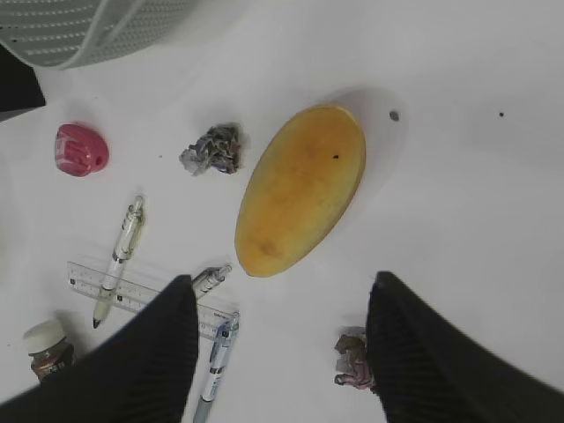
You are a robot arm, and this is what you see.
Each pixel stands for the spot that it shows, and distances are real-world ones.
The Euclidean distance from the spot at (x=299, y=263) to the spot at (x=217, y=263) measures 2.7 in.
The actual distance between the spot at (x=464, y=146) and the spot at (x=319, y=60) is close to 4.0 in.
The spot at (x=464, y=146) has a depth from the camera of 10.1 in.
